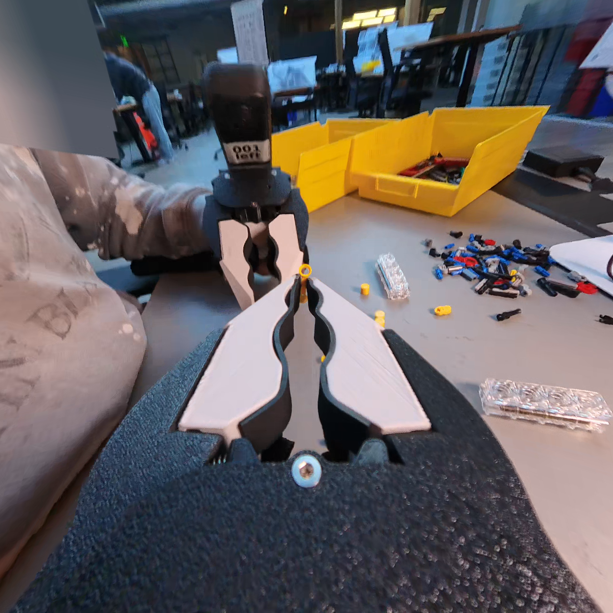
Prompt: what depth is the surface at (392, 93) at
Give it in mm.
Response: Approximately 2812 millimetres.

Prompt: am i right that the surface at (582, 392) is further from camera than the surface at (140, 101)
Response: No.

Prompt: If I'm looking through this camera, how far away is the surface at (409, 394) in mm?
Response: Approximately 72 millimetres.

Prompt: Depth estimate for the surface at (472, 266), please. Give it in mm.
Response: Approximately 306 millimetres.

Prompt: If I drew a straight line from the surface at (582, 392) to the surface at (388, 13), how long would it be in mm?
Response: Approximately 7555 millimetres.

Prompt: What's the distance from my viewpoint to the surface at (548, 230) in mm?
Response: Approximately 352 millimetres.

